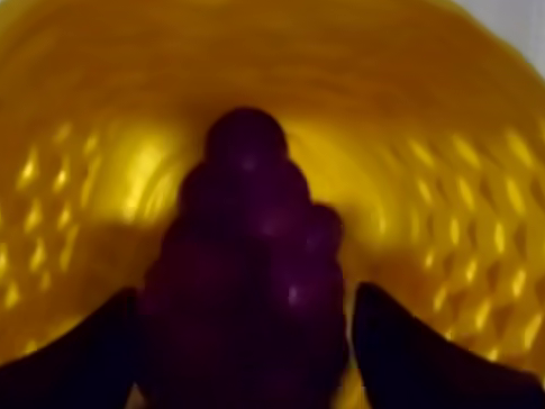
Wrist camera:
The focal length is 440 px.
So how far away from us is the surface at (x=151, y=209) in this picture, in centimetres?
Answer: around 16.1cm
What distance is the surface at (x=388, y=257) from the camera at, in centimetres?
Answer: around 19.3cm
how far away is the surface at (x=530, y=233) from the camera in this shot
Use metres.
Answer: around 0.135m
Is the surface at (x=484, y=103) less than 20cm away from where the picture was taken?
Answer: yes
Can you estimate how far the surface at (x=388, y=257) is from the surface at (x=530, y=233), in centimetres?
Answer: around 7.1cm
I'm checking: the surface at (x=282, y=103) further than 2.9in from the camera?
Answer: yes
